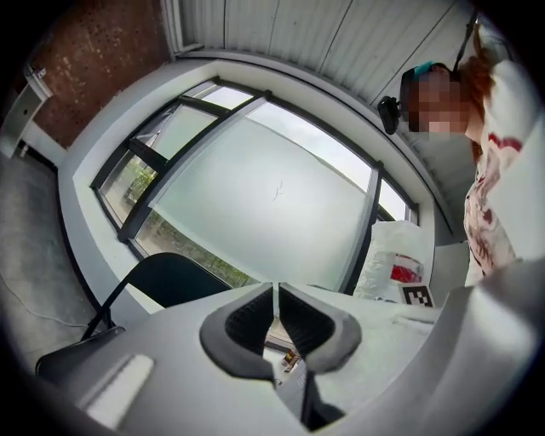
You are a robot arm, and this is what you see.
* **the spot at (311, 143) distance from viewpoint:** 119.7 cm
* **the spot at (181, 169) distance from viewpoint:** 88.8 cm
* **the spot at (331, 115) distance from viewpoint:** 113.1 cm
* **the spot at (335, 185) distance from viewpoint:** 110.3 cm
